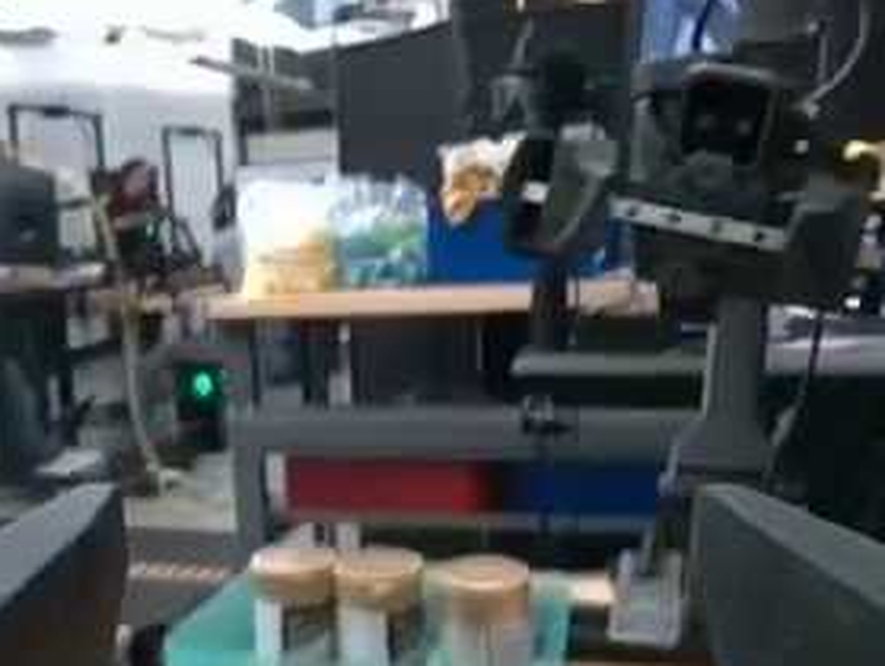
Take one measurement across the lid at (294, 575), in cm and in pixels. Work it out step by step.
Actual size ~ 5.3 cm
Edge pixels: (253, 575), (332, 575)
Apparent size = 332 - 253 = 79 px
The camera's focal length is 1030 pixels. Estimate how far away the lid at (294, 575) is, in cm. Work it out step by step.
Distance = focal length * actual size / apparent size = 1030 * 5.3 / 79 = 69.1 cm
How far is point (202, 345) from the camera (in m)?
5.081
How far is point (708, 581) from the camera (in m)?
0.104
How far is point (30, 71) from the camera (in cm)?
541.8
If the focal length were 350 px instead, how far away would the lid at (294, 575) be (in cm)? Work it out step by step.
Distance = focal length * actual size / apparent size = 350 * 5.3 / 79 = 23.5 cm
